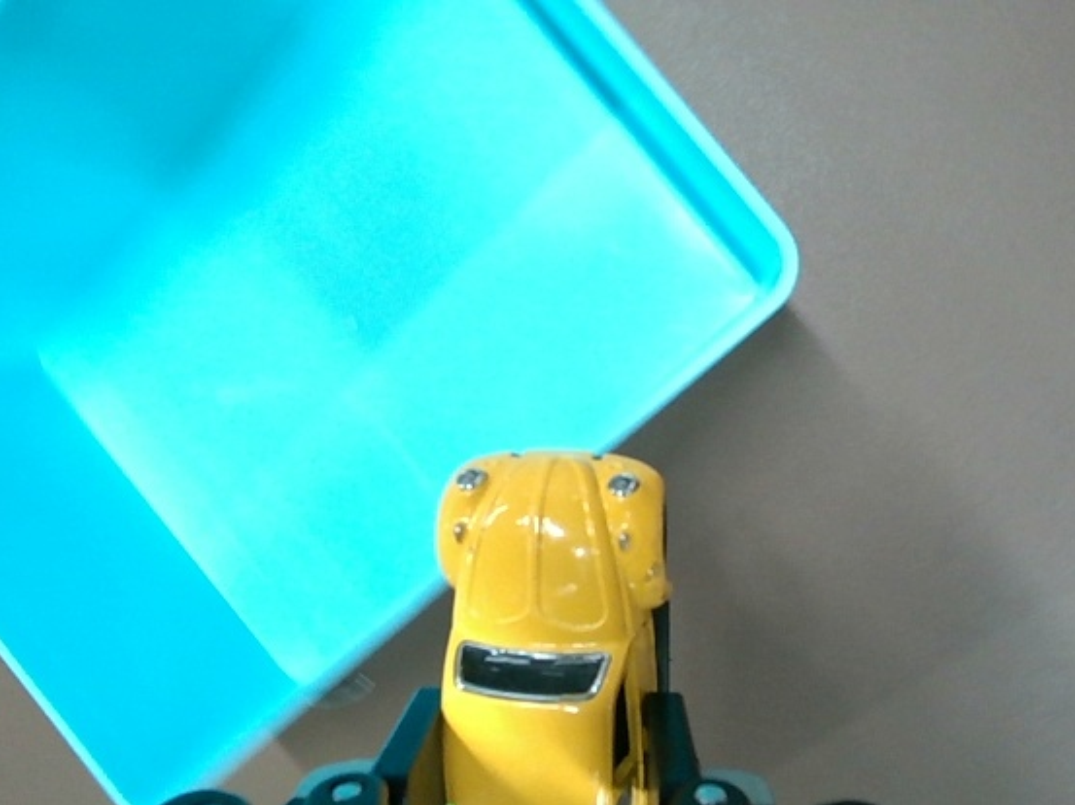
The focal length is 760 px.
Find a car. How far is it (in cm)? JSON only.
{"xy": [553, 539], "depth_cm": 14.4}
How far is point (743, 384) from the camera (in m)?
0.306
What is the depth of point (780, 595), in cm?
31.8
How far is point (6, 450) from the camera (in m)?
0.342
